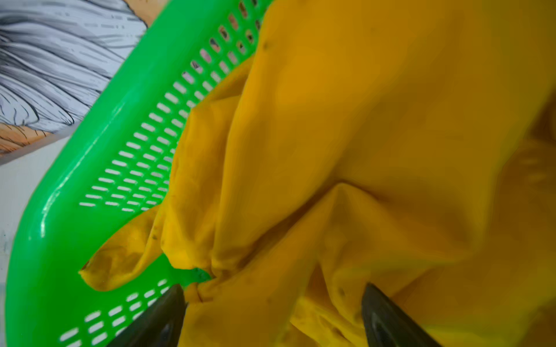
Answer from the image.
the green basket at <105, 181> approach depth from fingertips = 4.9 centimeters
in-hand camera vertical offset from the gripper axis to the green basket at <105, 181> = 3.4 centimeters up
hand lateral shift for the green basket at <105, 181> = 10.4 centimeters to the left
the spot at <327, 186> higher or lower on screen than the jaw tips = higher
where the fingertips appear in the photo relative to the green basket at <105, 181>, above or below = below
